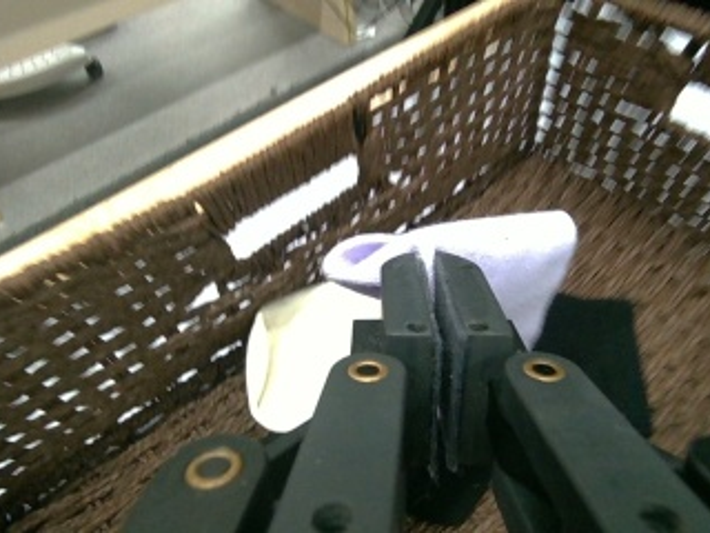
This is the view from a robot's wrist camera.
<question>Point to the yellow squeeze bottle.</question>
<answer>no yellow squeeze bottle visible</answer>
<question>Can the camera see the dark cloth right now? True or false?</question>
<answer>true</answer>
